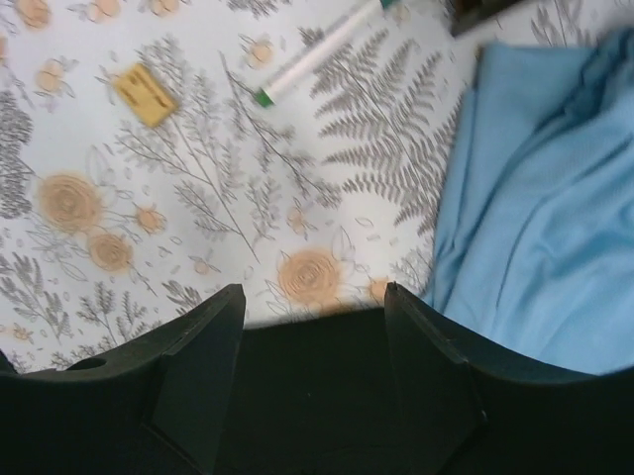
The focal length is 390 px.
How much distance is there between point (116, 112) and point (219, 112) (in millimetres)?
65

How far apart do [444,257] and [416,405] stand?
18.8cm

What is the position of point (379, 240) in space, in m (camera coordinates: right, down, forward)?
(0.045, -0.001, 0.279)

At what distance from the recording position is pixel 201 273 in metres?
0.280

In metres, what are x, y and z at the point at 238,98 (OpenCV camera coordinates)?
(-0.051, -0.092, 0.248)

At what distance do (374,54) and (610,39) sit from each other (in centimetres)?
14.3

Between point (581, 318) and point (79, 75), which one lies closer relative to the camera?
point (79, 75)

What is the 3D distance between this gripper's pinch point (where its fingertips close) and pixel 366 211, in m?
0.134

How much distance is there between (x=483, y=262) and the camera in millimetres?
256

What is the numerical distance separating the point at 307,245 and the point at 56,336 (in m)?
0.201

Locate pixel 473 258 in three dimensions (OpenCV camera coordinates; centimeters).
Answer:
(10.3, 1.1, 25.7)

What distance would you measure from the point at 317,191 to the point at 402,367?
0.169 m

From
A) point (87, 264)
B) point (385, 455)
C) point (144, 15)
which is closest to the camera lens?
point (144, 15)

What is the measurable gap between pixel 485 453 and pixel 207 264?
9.46 inches

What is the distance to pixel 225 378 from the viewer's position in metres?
0.117

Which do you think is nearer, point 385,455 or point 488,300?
point 488,300

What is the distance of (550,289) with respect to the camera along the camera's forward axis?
255mm

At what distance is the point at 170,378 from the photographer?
0.075m

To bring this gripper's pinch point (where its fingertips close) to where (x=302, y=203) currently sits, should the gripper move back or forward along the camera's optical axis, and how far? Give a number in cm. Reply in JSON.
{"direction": "forward", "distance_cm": 12.0}

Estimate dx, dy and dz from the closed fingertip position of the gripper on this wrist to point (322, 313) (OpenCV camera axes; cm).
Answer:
(0.5, 3.4, 14.3)

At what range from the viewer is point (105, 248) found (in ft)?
0.891

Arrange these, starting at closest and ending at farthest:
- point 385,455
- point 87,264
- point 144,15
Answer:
1. point 144,15
2. point 87,264
3. point 385,455

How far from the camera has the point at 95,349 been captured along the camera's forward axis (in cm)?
29.3

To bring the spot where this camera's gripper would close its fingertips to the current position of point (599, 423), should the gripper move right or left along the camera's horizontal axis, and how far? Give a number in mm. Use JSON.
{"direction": "right", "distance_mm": 31}

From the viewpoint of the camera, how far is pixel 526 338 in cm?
27.0

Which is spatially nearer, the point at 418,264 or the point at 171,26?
the point at 171,26

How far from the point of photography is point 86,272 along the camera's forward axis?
27.6cm
